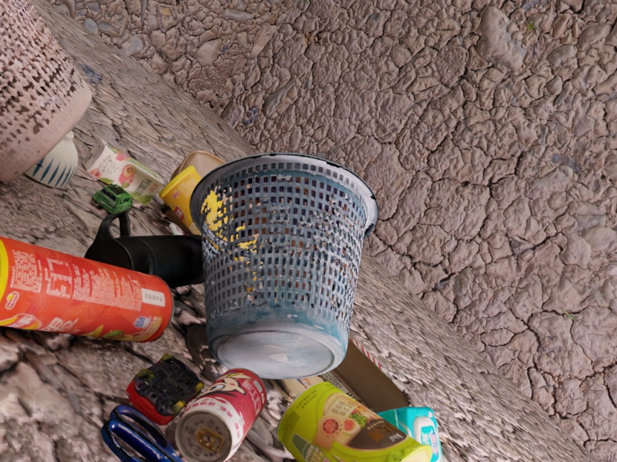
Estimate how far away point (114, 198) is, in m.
0.958
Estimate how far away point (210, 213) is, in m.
1.031
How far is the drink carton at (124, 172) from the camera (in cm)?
109.2
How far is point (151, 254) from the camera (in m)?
0.774
